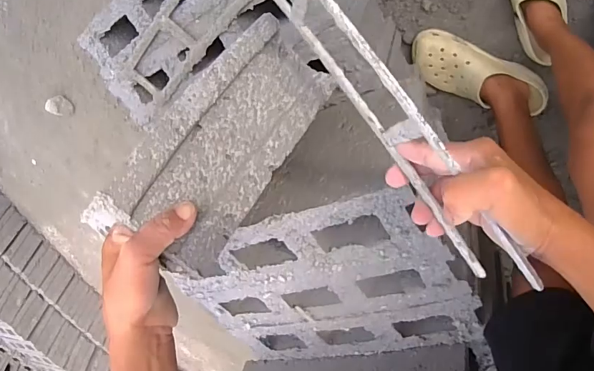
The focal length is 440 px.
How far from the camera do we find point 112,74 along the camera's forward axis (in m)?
0.666

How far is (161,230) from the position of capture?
11.25 inches

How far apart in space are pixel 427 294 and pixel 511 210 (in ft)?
0.960

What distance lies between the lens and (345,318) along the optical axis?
56.6 centimetres

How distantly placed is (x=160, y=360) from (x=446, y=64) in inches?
26.25

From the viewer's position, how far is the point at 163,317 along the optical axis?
29.4cm

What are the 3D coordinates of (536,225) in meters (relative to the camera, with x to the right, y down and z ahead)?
(0.141, 0.023, 0.232)

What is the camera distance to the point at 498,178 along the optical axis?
225 mm

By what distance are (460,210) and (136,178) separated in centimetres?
20.9

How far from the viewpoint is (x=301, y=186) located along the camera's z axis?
477 mm

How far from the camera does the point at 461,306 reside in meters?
0.493

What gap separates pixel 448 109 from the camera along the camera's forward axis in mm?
858

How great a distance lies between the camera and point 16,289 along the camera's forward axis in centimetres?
168.9

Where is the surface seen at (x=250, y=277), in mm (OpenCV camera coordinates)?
(-61, 118, 556)

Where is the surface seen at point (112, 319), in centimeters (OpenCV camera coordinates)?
(-12.8, 8.9, 27.1)
